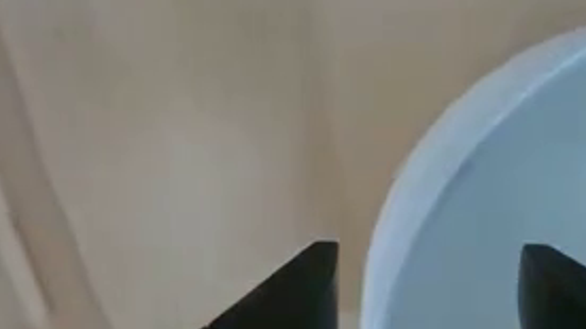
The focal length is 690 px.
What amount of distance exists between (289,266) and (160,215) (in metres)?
0.11

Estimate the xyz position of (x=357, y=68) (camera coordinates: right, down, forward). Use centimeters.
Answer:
(1.9, -2.7, 19.5)

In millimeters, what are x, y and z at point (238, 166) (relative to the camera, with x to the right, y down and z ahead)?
(-15, 1, 198)

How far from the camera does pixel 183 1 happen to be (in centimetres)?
18.2

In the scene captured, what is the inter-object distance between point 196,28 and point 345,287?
90 millimetres

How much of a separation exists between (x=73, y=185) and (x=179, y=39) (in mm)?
48

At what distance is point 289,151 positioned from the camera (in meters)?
0.20

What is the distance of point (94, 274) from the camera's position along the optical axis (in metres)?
0.20

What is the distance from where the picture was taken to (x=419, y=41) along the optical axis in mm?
195

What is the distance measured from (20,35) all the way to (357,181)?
0.10 meters

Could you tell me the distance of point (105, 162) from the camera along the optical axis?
19.2 cm

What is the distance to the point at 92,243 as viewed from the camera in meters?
0.20

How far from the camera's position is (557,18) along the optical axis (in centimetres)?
20.0

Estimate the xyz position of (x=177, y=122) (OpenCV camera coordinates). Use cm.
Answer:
(-3.1, -1.2, 19.2)

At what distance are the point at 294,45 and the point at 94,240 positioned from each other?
7.7cm

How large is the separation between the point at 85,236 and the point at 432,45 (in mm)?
111

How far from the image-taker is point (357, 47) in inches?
7.60

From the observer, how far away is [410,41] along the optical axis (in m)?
0.20
